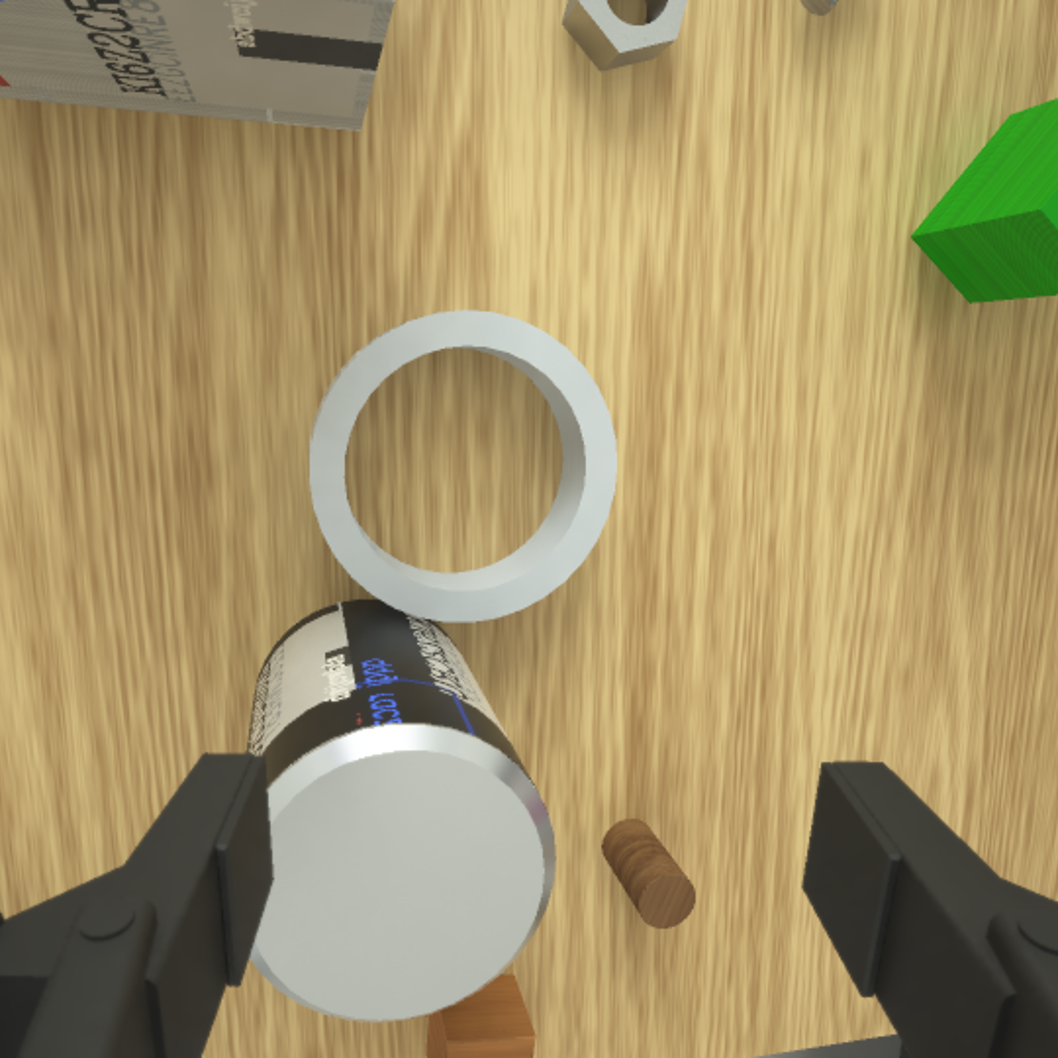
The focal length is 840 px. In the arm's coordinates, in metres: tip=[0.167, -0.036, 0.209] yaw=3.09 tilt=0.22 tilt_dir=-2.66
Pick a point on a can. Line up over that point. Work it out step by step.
Can: pixel (390, 819)
Spot straight below the gripper: (388, 536)
Offset right in the picture ~ -0.011 m
Offset up in the picture ~ -0.040 m
Picture right, in the arm's axes = (cos(yaw), sin(yaw)) = (cos(3.09), sin(3.09)) = (-0.999, 0.052)
Picture up, in the arm's axes = (-sin(yaw), cos(yaw)) = (-0.052, -0.999)
Move = offset right * picture right + offset up * picture up = -0.011 * (-0.999, 0.052) + (-0.040) * (-0.052, -0.999) = (0.013, 0.039) m
Goal = tip + move = (0.167, -0.036) + (0.013, 0.039) = (0.180, 0.003) m
Distance to move = sqrt(0.013**2 + 0.039**2) = 0.041 m
Lined up to begin with (within 0.02 m)? 0.041 >= 0.02, so no
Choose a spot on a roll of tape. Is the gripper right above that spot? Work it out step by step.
Roll of tape: pixel (565, 516)
Spot straight below the gripper: (388, 536)
Offset right in the picture ~ 0.057 m
Offset up in the picture ~ 0.009 m
Picture right, in the arm's axes = (cos(yaw), sin(yaw)) = (cos(3.09), sin(3.09)) = (-0.999, 0.052)
Picture up, in the arm's axes = (-sin(yaw), cos(yaw)) = (-0.052, -0.999)
Move = offset right * picture right + offset up * picture up = 0.057 * (-0.999, 0.052) + 0.009 * (-0.052, -0.999) = (-0.057, -0.006) m
Goal = tip + move = (0.167, -0.036) + (-0.057, -0.006) = (0.110, -0.042) m
Distance to move = sqrt((-0.057)**2 + (-0.006)**2) = 0.057 m
Lined up (within 0.02 m)? 0.057 >= 0.02, so no
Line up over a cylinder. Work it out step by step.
Cylinder: pixel (649, 874)
Spot straight below the gripper: (388, 536)
Offset right in the picture ~ 0.086 m
Offset up in the picture ~ -0.114 m
Picture right, in the arm's axes = (cos(yaw), sin(yaw)) = (cos(3.09), sin(3.09)) = (-0.999, 0.052)
Picture up, in the arm's axes = (-sin(yaw), cos(yaw)) = (-0.052, -0.999)
Move = offset right * picture right + offset up * picture up = 0.086 * (-0.999, 0.052) + (-0.114) * (-0.052, -0.999) = (-0.080, 0.118) m
Goal = tip + move = (0.167, -0.036) + (-0.080, 0.118) = (0.087, 0.082) m
Distance to move = sqrt((-0.080)**2 + 0.118**2) = 0.143 m
Lined up to begin with (within 0.02 m)? 0.143 >= 0.02, so no
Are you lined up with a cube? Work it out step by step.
Cube: pixel (482, 1025)
Spot straight below the gripper: (388, 536)
Offset right in the picture ~ 0.030 m
Offset up in the picture ~ -0.172 m
Picture right, in the arm's axes = (cos(yaw), sin(yaw)) = (cos(3.09), sin(3.09)) = (-0.999, 0.052)
Picture up, in the arm's axes = (-sin(yaw), cos(yaw)) = (-0.052, -0.999)
Move = offset right * picture right + offset up * picture up = 0.030 * (-0.999, 0.052) + (-0.172) * (-0.052, -0.999) = (-0.021, 0.173) m
Goal = tip + move = (0.167, -0.036) + (-0.021, 0.173) = (0.146, 0.137) m
Distance to move = sqrt((-0.021)**2 + 0.173**2) = 0.174 m
Lined up (within 0.02 m)? 0.174 >= 0.02, so no
